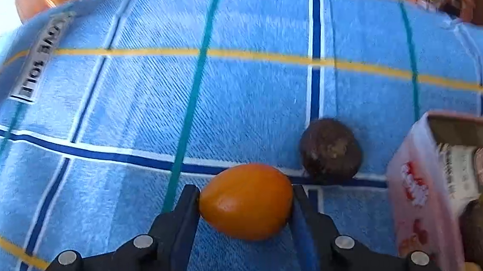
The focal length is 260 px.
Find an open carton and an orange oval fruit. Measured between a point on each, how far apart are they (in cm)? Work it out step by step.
Open carton: at (416, 185), depth ≈ 10.5 cm
Orange oval fruit: at (246, 201), depth ≈ 9.7 cm
Difference across the image ≈ 8.4 cm
Depth difference = 10.5 - 9.7 = 0.8 cm
Straight-line distance = sqrt(difference across the image^2 + depth difference^2) = sqrt(8.4^2 + 0.8^2) = 8.4 cm
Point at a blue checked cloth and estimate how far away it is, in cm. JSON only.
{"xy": [196, 94], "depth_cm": 16.4}
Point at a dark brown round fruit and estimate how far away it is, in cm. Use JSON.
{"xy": [330, 150], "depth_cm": 13.1}
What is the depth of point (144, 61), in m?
0.174
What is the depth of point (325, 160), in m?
0.129
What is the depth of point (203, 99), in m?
0.163
